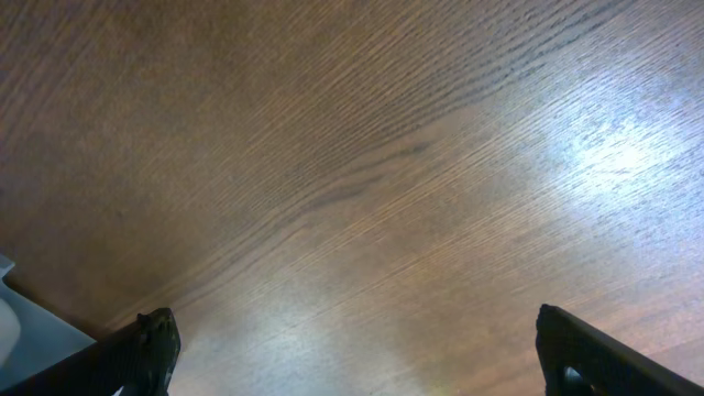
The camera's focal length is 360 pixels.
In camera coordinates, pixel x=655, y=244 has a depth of 250 mm.
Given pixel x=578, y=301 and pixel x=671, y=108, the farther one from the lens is pixel x=578, y=301.
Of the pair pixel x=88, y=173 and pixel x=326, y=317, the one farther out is pixel x=326, y=317.
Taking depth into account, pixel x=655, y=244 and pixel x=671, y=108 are 102 mm apart.
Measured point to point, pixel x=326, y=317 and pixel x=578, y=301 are 205 mm apart.
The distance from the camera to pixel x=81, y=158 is 242 mm.
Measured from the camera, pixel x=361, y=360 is 334 mm away.
